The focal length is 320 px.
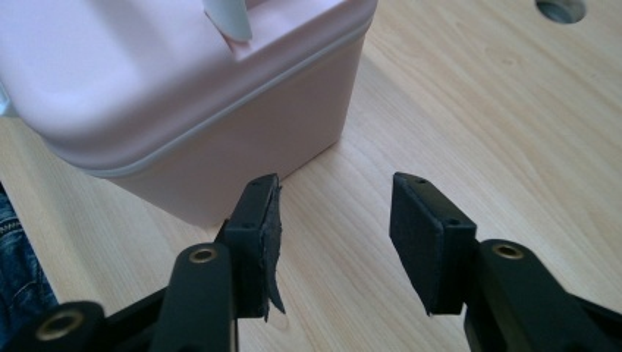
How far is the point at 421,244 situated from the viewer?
0.08 meters

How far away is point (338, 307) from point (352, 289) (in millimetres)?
16

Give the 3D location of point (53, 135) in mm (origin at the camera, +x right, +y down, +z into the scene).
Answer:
(-87, -14, 108)

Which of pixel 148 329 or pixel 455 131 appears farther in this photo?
pixel 455 131

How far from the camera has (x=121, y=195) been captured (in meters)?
0.25

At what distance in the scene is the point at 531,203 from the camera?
0.829 ft

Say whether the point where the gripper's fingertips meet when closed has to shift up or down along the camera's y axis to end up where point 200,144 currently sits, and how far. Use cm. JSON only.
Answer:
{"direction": "up", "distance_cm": 2.0}

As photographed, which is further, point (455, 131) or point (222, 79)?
point (455, 131)

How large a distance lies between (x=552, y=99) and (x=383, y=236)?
0.20 m

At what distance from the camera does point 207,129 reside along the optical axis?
0.435 ft

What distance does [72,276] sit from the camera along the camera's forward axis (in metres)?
0.23

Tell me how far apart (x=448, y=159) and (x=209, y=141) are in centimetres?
20.2

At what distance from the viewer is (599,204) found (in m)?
0.25

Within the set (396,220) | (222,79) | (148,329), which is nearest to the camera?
(148,329)

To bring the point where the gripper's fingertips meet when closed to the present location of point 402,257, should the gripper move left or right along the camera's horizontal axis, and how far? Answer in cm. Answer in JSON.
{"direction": "right", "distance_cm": 1.9}

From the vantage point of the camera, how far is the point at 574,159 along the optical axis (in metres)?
0.27

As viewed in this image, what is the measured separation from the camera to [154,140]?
4.74 inches

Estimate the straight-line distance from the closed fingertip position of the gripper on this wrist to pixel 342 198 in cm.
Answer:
14.3

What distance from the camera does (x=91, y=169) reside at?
4.73 inches

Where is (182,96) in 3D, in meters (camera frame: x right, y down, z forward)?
(-0.047, -0.029, 0.117)

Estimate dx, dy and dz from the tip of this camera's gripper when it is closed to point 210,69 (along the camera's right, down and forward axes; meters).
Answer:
(-0.046, -0.046, 0.005)

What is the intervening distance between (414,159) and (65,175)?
11.36 inches

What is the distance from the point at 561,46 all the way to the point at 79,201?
0.46 metres

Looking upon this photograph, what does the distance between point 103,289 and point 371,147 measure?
0.761ft

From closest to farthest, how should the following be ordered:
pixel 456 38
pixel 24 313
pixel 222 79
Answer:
pixel 222 79, pixel 24 313, pixel 456 38

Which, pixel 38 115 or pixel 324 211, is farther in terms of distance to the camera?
pixel 324 211

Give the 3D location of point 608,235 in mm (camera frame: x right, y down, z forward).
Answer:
(229, 46, 244)
